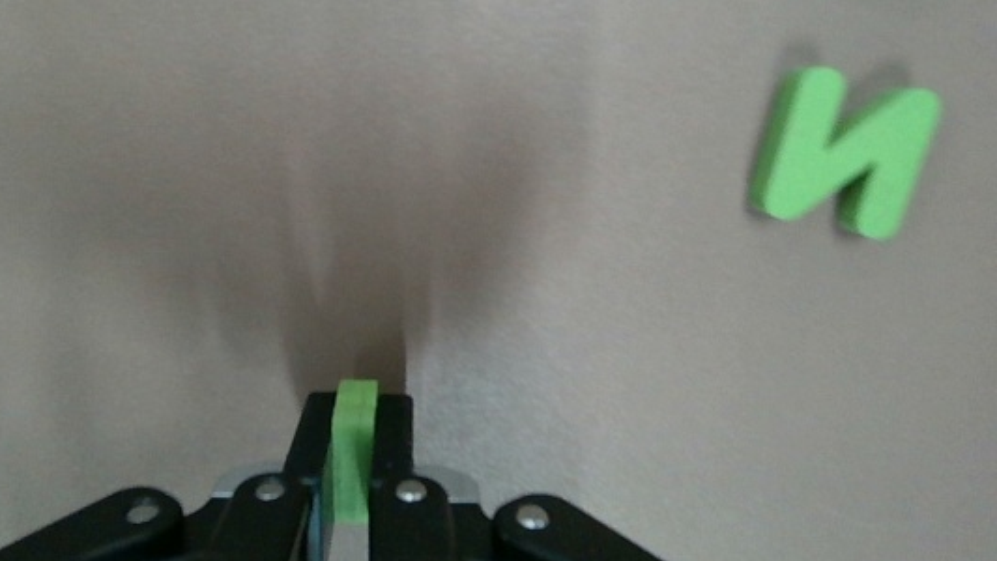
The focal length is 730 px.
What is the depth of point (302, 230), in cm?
15.5
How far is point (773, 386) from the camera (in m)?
0.166
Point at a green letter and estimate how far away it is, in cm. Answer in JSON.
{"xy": [870, 158], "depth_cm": 14.9}
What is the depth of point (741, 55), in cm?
15.1
